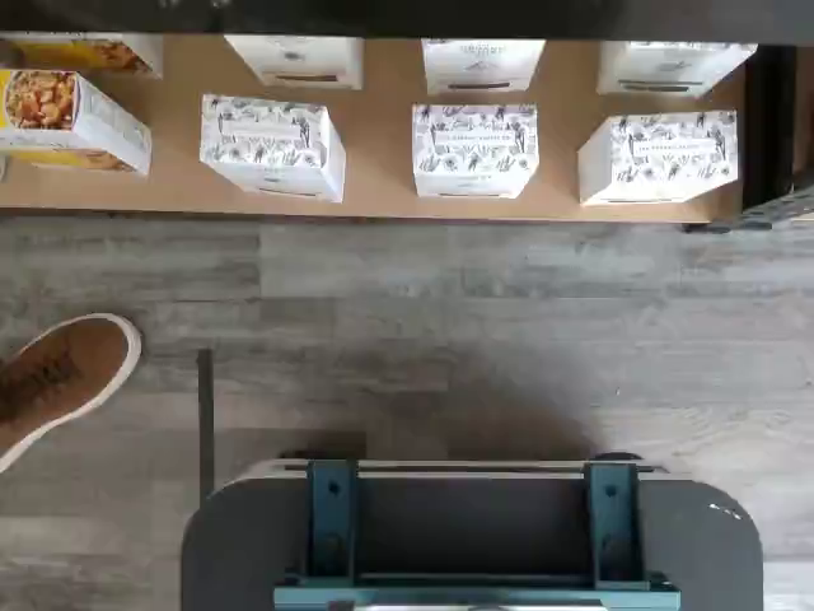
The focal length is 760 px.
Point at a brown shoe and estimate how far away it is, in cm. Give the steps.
Pixel: (57, 382)
Endpoints: (29, 343), (79, 416)
Size in pixels = √((79 - 29)² + (416 - 343)²) = 88 px
Actual size ≈ 11.4 cm
Depth = focal length × actual size / size in pixels = 760 × 11.4 / 88 = 98.5 cm
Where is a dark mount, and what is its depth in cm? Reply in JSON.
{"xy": [469, 535], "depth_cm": 67.8}
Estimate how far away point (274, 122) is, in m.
0.75
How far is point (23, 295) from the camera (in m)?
1.03
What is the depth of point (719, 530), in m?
0.68
